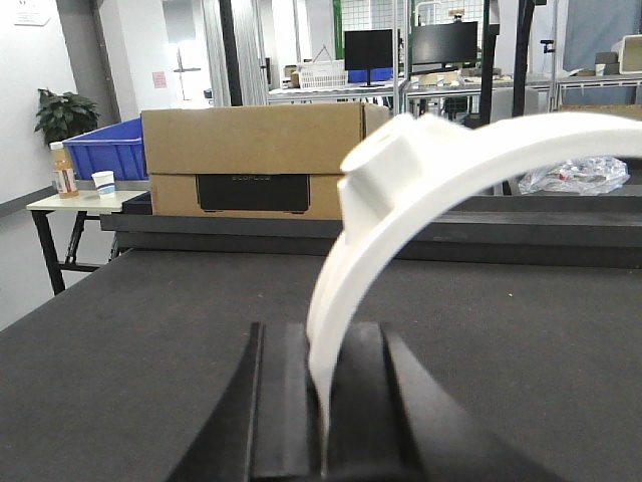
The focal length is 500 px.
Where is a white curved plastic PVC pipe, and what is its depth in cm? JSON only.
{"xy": [415, 168], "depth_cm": 9.0}
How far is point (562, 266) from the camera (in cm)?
86.9
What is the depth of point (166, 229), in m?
1.054
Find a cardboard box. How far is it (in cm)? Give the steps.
Location: (255, 146)
Edges: (265, 106), (269, 217)
Apparent span = √((269 − 265)² + (217 − 106)²) = 111 px
Physical span ≈ 21.8 cm
Depth = focal length × physical span / apparent span = 500 × 21.8 / 111 = 98.2 cm
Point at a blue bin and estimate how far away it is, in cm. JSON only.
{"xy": [116, 158], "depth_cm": 187.5}
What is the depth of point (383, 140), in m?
0.094
